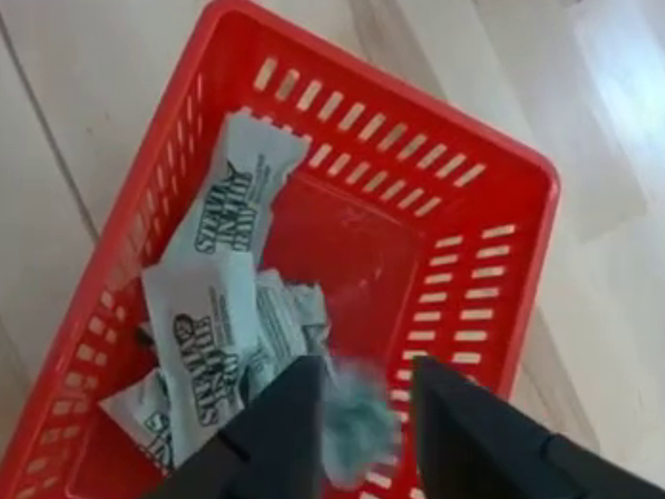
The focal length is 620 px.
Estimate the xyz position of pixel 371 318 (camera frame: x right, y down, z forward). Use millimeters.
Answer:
(13, 24, 214)

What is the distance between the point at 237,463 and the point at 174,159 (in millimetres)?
117

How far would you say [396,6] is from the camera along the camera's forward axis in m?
0.245

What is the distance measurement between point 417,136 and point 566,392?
0.398 ft

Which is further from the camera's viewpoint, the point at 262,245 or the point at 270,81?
the point at 262,245

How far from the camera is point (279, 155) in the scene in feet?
0.640

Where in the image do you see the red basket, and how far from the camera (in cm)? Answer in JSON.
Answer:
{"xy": [490, 171], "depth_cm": 18.8}

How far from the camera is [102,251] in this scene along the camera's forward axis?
0.469 ft

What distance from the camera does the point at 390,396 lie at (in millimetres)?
209

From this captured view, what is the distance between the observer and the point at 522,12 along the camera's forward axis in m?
0.267

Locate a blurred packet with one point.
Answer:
(356, 419)

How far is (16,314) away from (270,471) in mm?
142

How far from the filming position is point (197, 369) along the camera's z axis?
0.176 meters

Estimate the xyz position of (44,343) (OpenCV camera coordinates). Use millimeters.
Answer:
(-84, 27, 180)

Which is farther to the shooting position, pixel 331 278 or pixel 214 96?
pixel 331 278

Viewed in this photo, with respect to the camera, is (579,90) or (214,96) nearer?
(214,96)

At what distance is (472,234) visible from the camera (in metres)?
0.205

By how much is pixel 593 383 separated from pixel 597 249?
5.4 cm

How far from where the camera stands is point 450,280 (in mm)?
208
